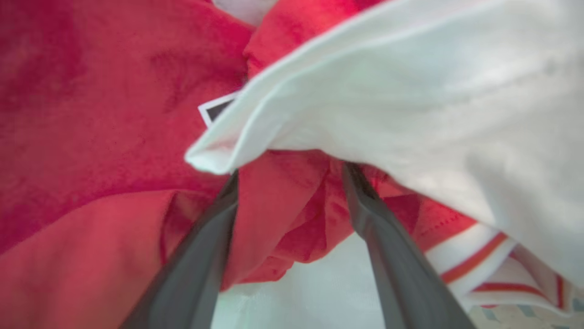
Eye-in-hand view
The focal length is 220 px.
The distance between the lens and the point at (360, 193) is 3 inches.
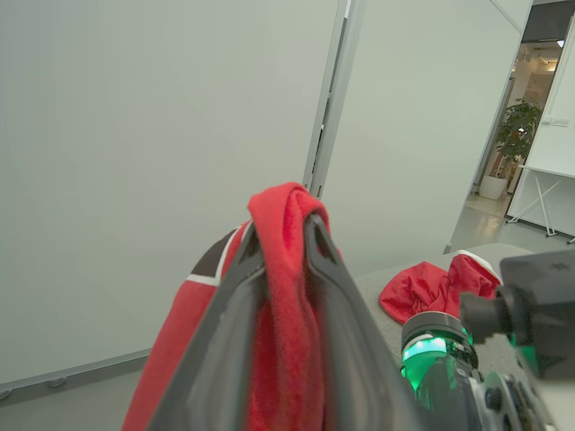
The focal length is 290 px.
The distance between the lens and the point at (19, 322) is 20 inches.
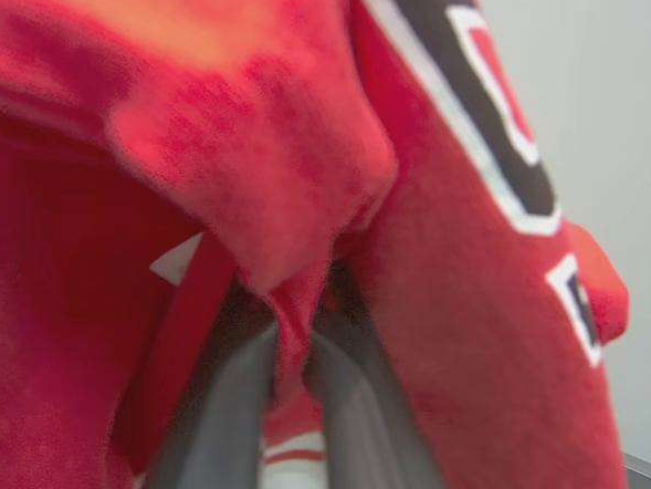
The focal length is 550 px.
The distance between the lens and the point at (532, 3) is 20 inches.
